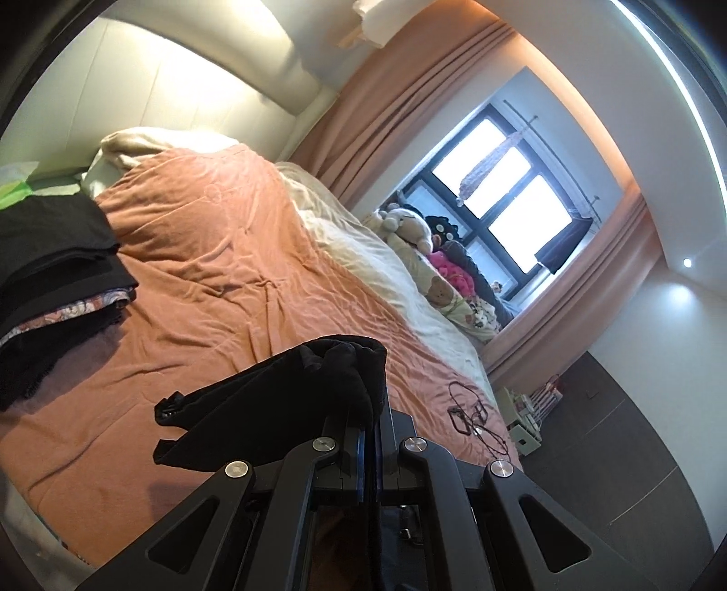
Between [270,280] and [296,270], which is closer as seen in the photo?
[270,280]

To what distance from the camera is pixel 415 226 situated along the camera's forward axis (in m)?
1.63

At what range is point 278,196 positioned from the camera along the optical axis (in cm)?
82.4

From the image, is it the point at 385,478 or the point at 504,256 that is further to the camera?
the point at 504,256

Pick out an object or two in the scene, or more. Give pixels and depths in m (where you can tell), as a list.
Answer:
- window [505, 191]
- bed [218, 254]: 0.530 m

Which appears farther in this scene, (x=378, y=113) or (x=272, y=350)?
(x=378, y=113)

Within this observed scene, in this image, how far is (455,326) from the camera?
1.81m

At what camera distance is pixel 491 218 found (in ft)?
7.46

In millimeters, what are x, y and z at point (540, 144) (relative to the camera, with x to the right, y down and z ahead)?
(1477, -1447, 1687)

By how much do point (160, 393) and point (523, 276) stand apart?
2861 mm

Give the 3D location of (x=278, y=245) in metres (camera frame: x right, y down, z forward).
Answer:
(-0.259, -0.212, 0.799)

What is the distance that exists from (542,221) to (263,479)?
2856 millimetres

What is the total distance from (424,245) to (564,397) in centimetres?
152.7

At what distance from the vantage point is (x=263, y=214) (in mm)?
739

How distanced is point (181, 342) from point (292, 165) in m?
1.20

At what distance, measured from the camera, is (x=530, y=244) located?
228.7cm

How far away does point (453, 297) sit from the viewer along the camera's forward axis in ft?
5.75

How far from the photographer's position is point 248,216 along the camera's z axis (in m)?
0.67
